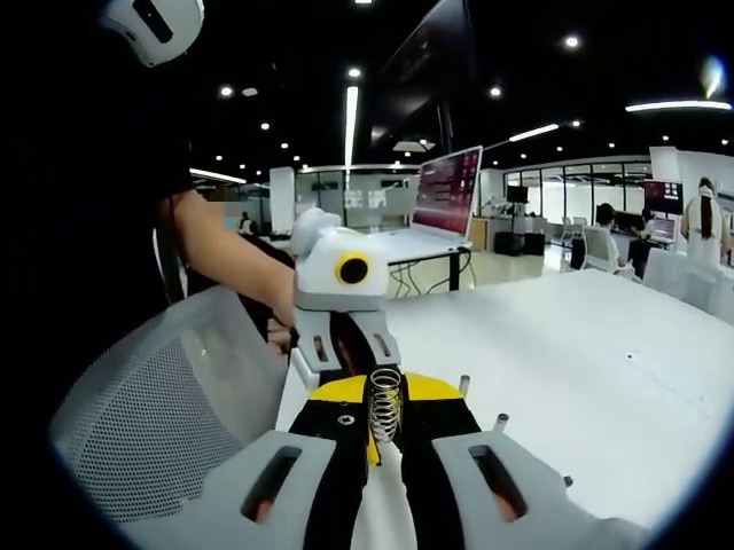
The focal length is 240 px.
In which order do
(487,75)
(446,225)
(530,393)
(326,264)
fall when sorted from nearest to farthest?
(326,264) → (530,393) → (446,225) → (487,75)

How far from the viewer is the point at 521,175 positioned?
4.95 metres

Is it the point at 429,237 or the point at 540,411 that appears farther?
the point at 429,237

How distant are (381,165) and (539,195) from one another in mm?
3908

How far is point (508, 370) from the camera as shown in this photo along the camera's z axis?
0.32 metres

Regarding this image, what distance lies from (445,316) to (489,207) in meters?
5.34

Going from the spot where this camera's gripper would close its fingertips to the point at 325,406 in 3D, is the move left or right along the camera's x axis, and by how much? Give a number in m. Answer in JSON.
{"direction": "left", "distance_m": 0.023}

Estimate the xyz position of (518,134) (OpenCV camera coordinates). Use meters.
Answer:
(2.777, -2.632, 3.606)

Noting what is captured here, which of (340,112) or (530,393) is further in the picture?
(340,112)

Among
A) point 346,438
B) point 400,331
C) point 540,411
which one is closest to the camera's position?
point 346,438

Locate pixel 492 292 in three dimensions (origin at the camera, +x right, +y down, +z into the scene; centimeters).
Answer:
(34.4, 6.9, 66.2)

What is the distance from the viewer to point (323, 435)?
61 millimetres

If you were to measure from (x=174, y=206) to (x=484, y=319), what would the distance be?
62.8 cm

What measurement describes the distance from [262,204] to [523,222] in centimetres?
597.7

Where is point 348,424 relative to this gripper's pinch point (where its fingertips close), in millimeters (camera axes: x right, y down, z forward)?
(-13, -10, -57)

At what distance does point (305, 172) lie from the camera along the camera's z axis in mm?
5157

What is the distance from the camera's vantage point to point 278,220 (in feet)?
17.51

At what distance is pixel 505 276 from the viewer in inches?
127.73

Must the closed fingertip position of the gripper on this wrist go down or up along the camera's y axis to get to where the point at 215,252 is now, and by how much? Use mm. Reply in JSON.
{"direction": "up", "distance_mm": 84}

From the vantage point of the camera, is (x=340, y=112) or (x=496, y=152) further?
(x=496, y=152)

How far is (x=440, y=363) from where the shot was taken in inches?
14.37

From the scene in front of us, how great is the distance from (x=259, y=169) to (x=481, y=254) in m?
5.38

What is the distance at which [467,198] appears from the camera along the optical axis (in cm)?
53.5

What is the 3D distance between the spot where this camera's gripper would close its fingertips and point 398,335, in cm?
35.2

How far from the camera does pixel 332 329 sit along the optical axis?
0.629 ft

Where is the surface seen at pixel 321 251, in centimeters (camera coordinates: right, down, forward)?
(-3.9, -1.3, 17.3)
